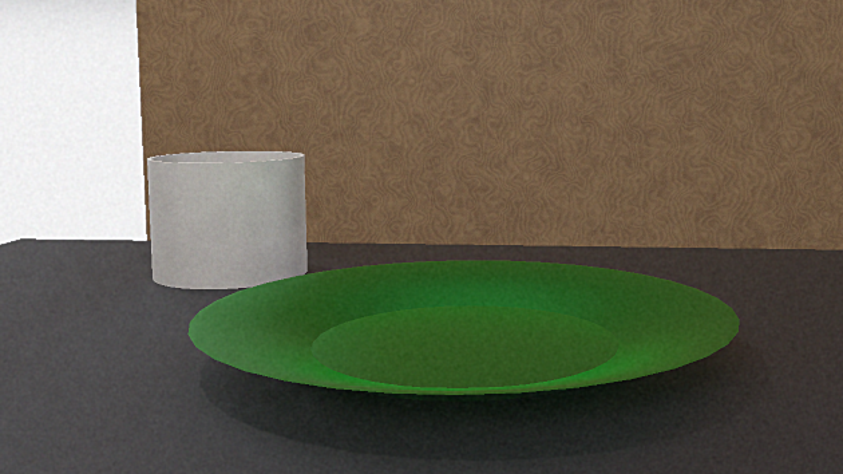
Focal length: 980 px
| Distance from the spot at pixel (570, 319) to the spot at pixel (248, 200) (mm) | 210 |
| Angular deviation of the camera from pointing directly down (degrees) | 81 |
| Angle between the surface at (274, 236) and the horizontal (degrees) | 90 |
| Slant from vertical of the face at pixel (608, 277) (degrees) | 75 |
